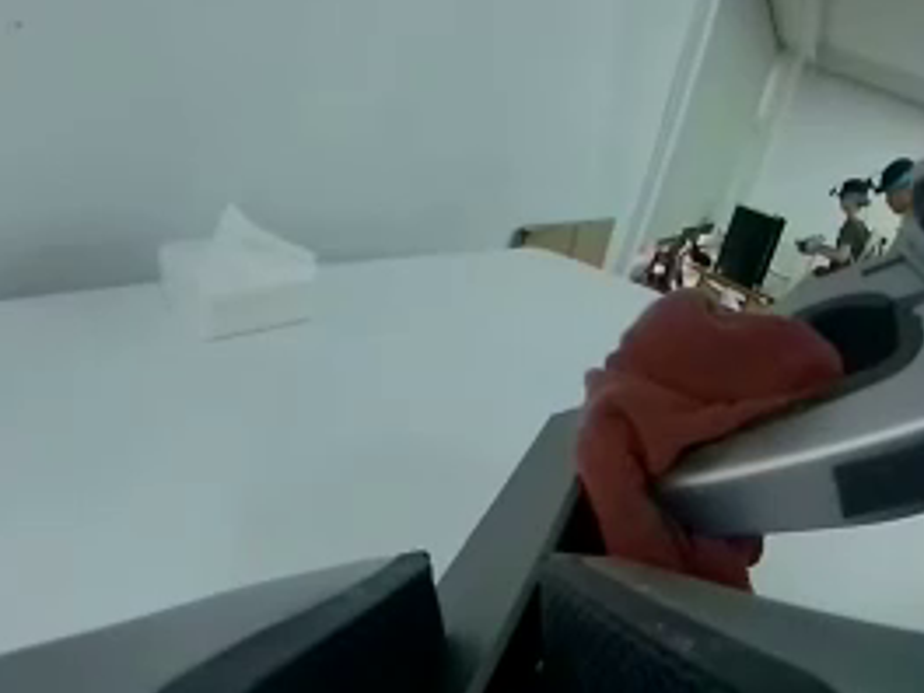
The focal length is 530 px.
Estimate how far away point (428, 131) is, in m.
0.79
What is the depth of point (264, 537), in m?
0.23
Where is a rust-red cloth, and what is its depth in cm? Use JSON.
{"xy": [694, 372], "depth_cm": 14.6}
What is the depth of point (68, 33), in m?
0.35
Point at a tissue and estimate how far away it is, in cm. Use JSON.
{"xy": [243, 281], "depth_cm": 37.0}
